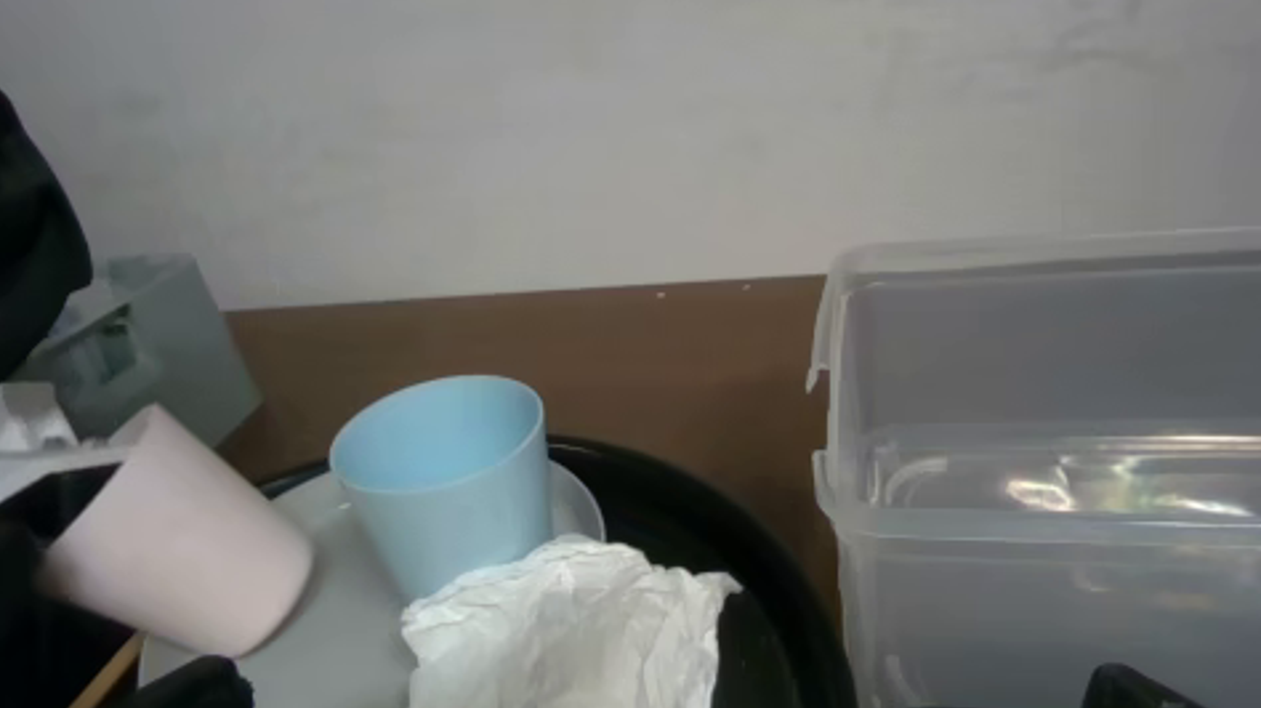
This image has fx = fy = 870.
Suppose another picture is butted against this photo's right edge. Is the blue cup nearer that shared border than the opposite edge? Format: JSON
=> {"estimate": "no"}
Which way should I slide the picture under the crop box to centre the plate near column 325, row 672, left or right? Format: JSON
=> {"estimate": "right"}
